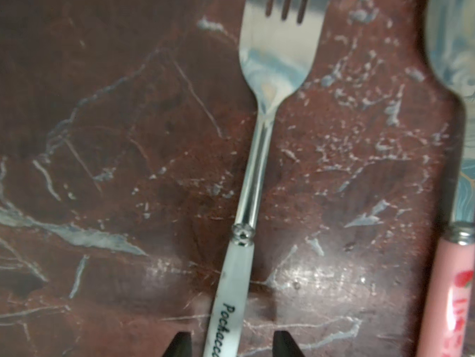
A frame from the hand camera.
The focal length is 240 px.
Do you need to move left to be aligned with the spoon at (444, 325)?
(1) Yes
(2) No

(2)

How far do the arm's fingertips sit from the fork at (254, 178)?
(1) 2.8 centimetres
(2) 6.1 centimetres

(2)

